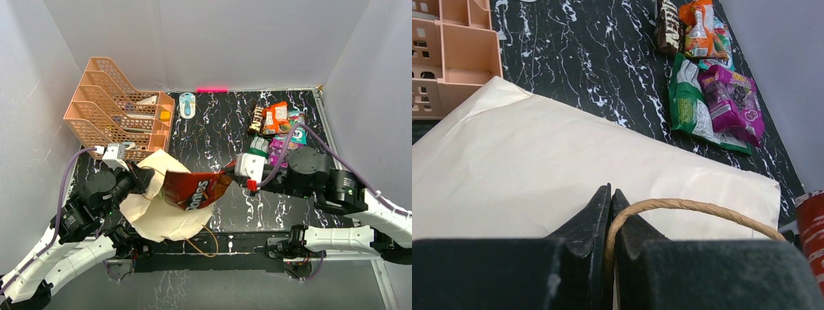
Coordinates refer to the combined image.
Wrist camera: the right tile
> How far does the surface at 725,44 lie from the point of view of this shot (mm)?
It's about 691 millimeters away.
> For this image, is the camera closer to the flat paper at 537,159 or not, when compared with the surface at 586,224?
no
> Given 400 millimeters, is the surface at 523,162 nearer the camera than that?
yes
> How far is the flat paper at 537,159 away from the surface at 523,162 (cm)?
Somewhere around 1.2 centimeters.
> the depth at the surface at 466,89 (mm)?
The camera is 311 millimeters from the surface at 466,89.
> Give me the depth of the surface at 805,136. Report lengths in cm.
72.5 centimeters.
